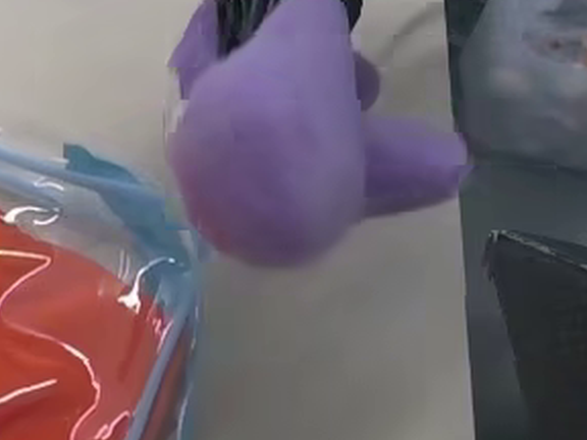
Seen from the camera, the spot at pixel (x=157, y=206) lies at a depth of 10.3 in.
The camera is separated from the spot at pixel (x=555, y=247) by 3.8 in.
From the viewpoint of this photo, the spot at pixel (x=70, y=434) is 8.7 in away.
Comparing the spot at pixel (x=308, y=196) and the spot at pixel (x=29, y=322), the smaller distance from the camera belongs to the spot at pixel (x=308, y=196).
